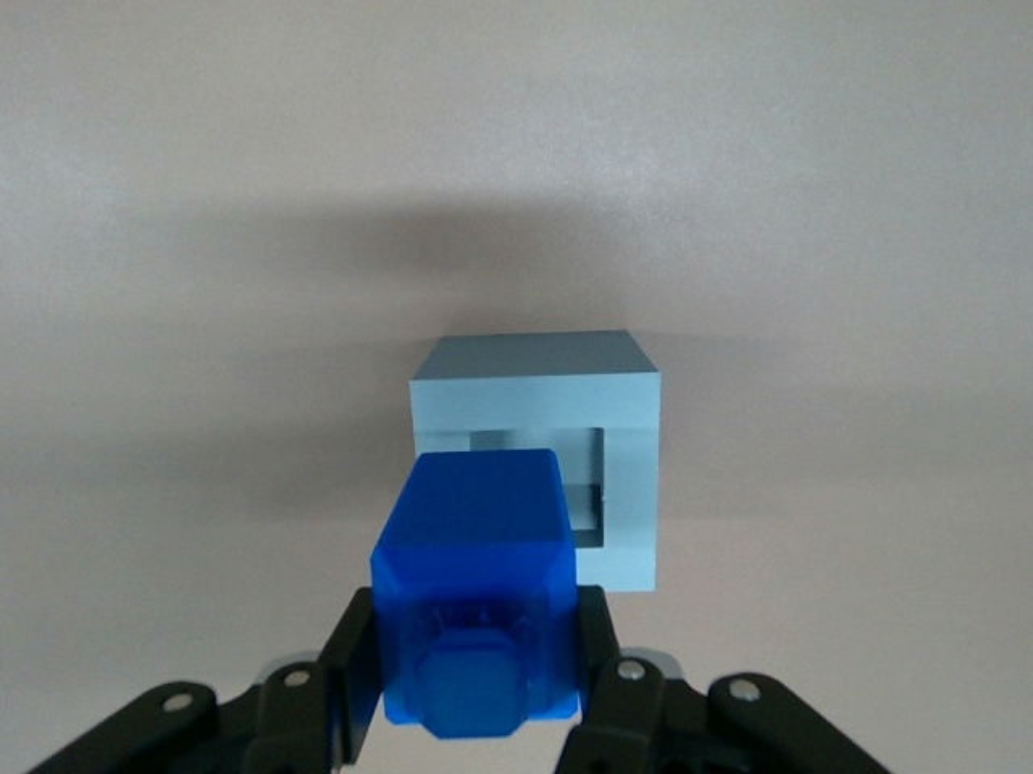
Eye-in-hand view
Operator: Estimate the distance between the camera and the small bright blue plastic block. Answer in centimeters.
Robot: 14.1 centimeters
Operator: Could you tell me whether the small bright blue plastic block would fit into a gap 10 centimeters wide? (yes/no)
Robot: Yes
